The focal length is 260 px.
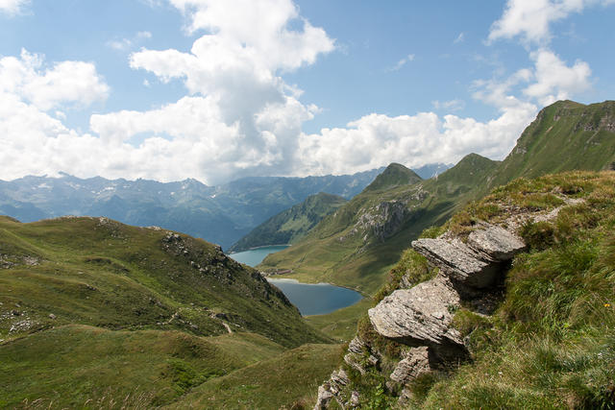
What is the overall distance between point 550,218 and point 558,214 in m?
0.36

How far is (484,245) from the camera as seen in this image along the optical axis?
1218 cm

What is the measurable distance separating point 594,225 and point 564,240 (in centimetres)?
160

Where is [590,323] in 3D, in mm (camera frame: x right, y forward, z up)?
(7645, 7125, -3193)

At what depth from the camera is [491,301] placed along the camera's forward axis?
1185 cm

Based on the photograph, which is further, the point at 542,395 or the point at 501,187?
the point at 501,187

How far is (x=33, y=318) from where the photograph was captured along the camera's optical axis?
51.2 meters

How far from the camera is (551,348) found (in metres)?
6.17

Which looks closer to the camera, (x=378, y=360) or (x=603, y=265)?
(x=603, y=265)

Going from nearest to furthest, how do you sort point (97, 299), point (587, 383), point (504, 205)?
point (587, 383) → point (504, 205) → point (97, 299)

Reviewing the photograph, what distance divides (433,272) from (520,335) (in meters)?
6.11

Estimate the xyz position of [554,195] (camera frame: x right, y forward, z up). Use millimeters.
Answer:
(14006, 14930, 544)

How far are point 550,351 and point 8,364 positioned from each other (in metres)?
61.1

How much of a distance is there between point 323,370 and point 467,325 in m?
31.5

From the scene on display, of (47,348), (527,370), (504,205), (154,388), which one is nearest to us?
(527,370)

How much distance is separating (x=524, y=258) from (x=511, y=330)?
3.54 m

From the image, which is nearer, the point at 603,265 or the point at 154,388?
the point at 603,265

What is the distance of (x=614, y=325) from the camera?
6176mm

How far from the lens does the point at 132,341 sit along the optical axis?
48969 millimetres

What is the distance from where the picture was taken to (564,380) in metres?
5.06

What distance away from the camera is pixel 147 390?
116 feet

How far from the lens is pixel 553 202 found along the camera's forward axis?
1420cm

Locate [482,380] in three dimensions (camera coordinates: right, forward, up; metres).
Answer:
(4.37, 6.57, -4.38)
